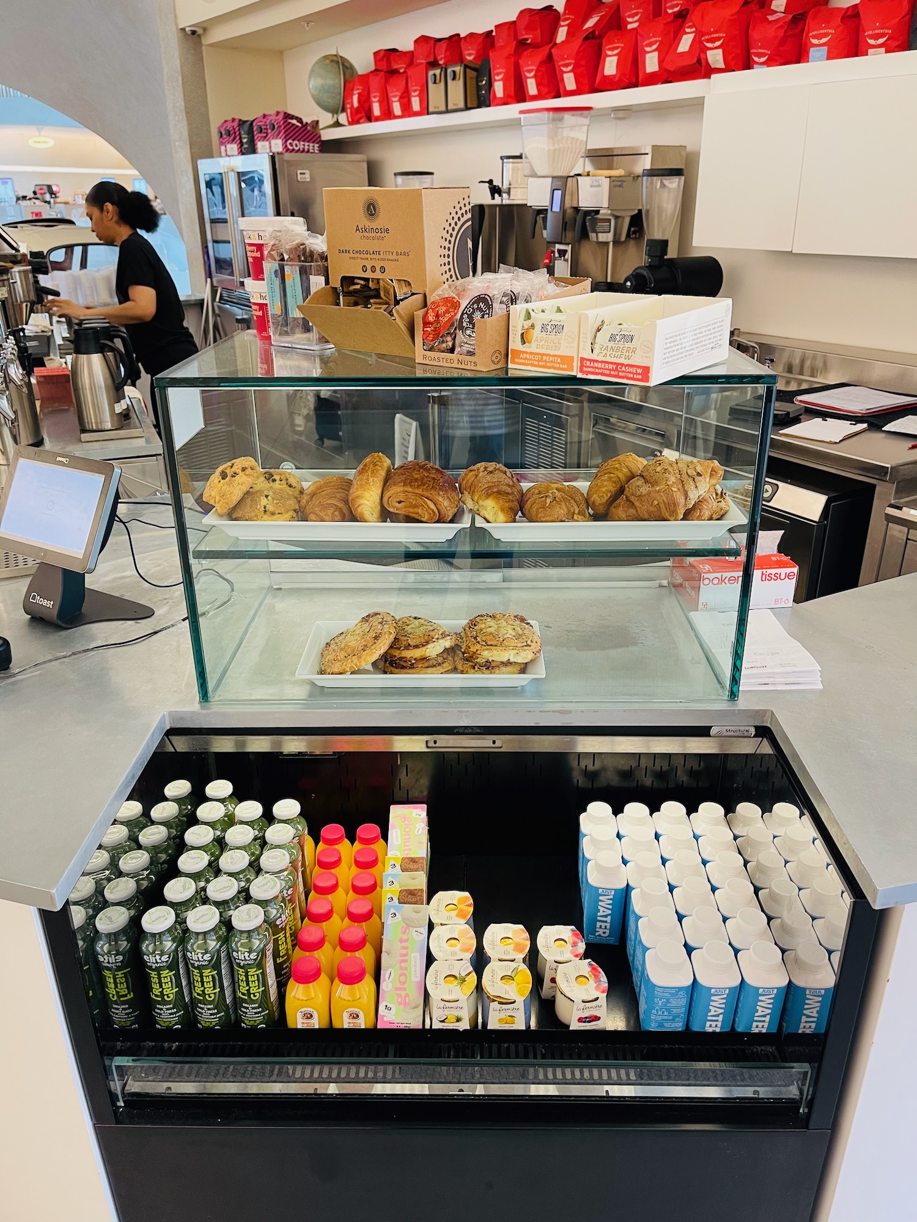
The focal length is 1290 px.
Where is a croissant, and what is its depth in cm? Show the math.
Location: (665, 490)
Endpoints: (607, 515), (719, 464)
Span in the image = √((719 - 607)² + (515 - 464)²) = 123 px
True span ≈ 19.0 cm
Depth = focal length × true span / span in the image = 1290 × 19.0 / 123 = 199.3 cm
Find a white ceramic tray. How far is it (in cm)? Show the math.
Location: (611, 529)
Endpoints: (474, 524), (743, 524)
Span in the image = 743 - 474 = 269 px
True span ≈ 41.9 cm
Depth = focal length × true span / span in the image = 1290 × 41.9 / 269 = 200.9 cm
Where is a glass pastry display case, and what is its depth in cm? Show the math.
Location: (460, 528)
Endpoints: (181, 518), (753, 542)
Span in the image = √((753 - 181)² + (542 - 518)²) = 573 px
True span ≈ 91.3 cm
Depth = focal length × true span / span in the image = 1290 × 91.3 / 573 = 205.5 cm
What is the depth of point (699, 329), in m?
1.859
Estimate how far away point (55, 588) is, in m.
2.314
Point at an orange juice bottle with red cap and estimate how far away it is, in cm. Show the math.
Location: (353, 995)
Endpoints: (352, 954), (353, 1025)
Span in the image = √((353 - 352)² + (1025 - 954)²) = 71 px
True span ≈ 10.6 cm
Depth = focal length × true span / span in the image = 1290 × 10.6 / 71 = 192.6 cm
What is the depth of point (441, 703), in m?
2.070
